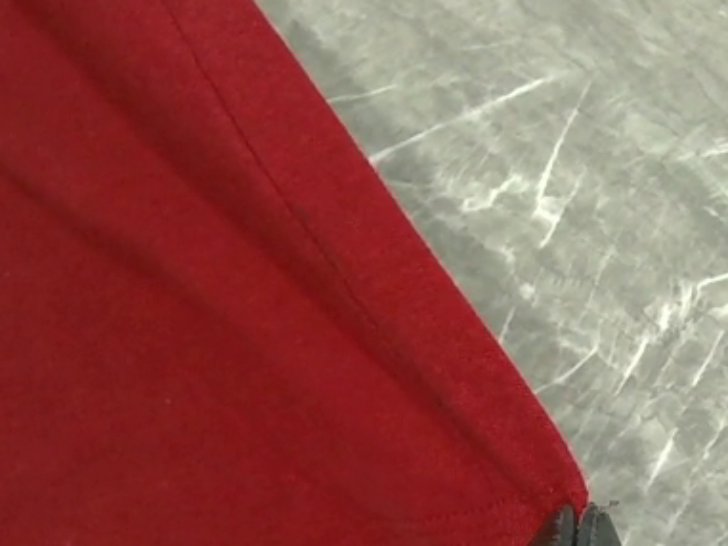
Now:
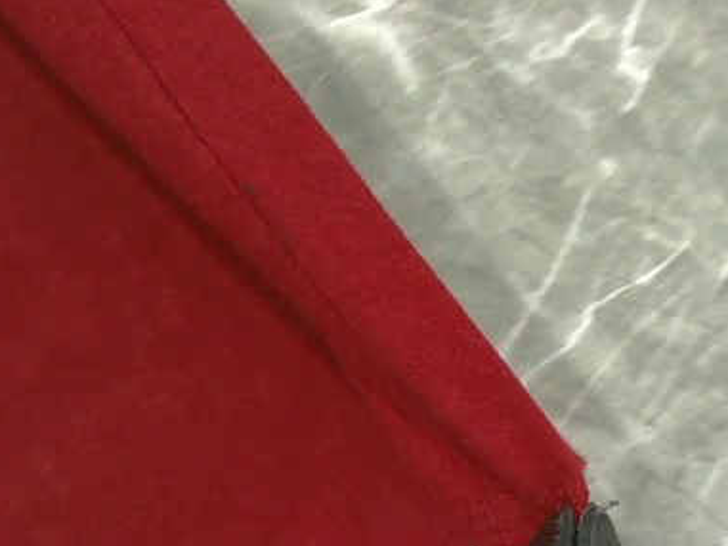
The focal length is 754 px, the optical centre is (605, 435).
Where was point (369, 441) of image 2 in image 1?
[331, 518]
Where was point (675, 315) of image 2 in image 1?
[587, 408]
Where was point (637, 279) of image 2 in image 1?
[554, 380]
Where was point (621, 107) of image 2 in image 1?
[537, 244]
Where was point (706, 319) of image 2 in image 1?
[613, 410]
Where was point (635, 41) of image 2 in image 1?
[547, 192]
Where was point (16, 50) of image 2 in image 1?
[61, 225]
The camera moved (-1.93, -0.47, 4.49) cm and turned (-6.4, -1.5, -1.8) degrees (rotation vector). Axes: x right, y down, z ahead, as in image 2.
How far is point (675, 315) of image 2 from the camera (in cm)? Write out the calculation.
In image 1: (587, 408)
Lens distortion: small
With the camera's turn undone = (587, 408) rotated by (6.4, 1.5, 1.8) degrees = (609, 323)
Disparity in x = 609 - 675 = -66 px
Pixels from centre = 609 - 605 = 4 px
Depth = (focal length * move right - pixels from centre * move ahead) / disparity = (754 * (-1.93) - 4 * 4.49) / (-66) = (-1455.22 - 17.96) / (-66) = -1473.18 / (-66) = 22.3 cm
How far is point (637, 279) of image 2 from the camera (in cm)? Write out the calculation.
In image 1: (554, 380)
Lens distortion: small
With the camera's turn undone = (554, 380) rotated by (6.4, 1.5, 1.8) degrees = (576, 293)
Disparity in x = 576 - 637 = -61 px
Pixels from centre = 576 - 605 = -29 px
Depth = (focal length * move right - pixels from centre * move ahead) / disparity = (754 * (-1.93) - (-29) * 4.49) / (-61) = (-1455.22 - (-130.21)) / (-61) = -1325.01 / (-61) = 21.7 cm
